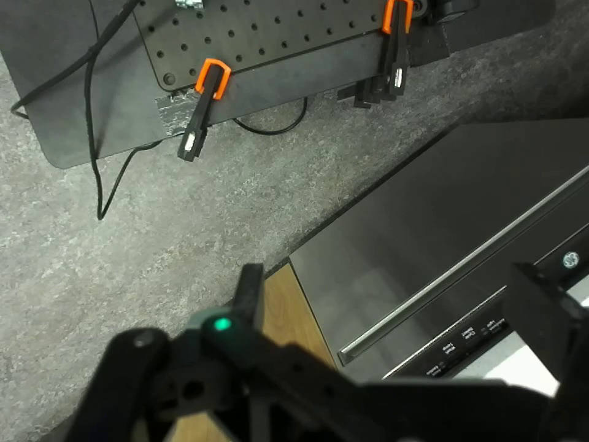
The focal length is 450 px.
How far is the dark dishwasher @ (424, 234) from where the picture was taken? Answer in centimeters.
Roughly 78.4 centimeters.

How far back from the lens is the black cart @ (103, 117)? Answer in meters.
Roughly 0.481 meters.

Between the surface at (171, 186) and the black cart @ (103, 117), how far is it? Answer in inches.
Roughly 30.0 inches.

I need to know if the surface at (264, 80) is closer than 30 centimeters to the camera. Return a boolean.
False

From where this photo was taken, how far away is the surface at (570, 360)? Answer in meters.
Roughly 0.094 meters.

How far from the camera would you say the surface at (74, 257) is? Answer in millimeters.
Roughly 1232 millimeters.

